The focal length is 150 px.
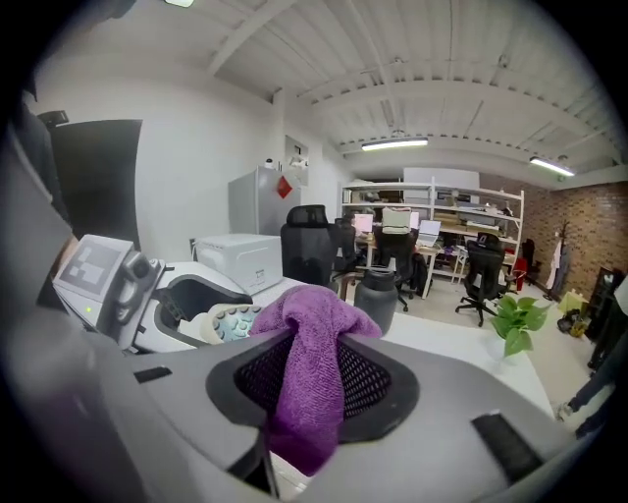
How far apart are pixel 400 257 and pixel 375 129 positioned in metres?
2.586

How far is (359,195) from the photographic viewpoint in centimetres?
318.8

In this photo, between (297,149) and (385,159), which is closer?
(297,149)

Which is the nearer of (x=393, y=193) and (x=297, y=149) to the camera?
(x=297, y=149)

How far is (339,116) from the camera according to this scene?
2016mm

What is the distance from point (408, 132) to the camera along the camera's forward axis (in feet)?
7.033

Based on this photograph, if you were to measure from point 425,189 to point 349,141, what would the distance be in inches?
78.31

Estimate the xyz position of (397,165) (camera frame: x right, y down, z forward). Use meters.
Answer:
(1.972, -2.124, 3.002)

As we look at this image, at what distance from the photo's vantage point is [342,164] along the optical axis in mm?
3312

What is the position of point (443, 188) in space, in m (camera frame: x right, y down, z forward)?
(2.481, -1.280, 2.231)

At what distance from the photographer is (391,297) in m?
0.385

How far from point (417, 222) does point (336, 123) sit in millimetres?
2339

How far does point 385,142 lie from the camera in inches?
82.15

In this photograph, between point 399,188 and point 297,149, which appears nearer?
point 297,149

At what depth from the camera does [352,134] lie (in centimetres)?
256.8

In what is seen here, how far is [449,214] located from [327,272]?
282.3cm

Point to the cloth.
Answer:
(314,363)

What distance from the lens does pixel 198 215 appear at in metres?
1.103
